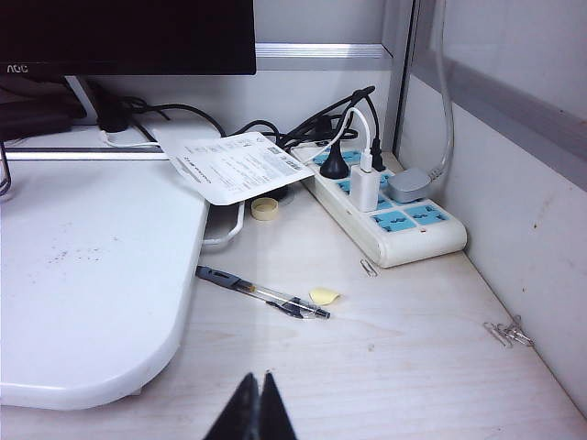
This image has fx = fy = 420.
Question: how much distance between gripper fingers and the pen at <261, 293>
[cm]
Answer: I'd put it at 28.2 cm.

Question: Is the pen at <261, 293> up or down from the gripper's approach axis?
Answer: The gripper should go down.

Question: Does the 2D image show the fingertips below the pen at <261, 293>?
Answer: Yes.

